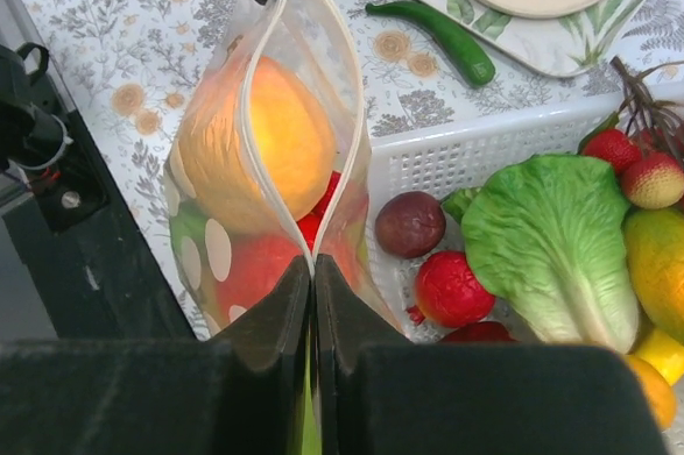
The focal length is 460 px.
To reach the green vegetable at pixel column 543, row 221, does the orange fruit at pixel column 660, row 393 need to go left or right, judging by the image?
left

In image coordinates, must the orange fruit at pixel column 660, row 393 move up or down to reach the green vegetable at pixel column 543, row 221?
up

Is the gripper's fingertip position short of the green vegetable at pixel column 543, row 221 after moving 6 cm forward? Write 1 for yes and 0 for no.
1

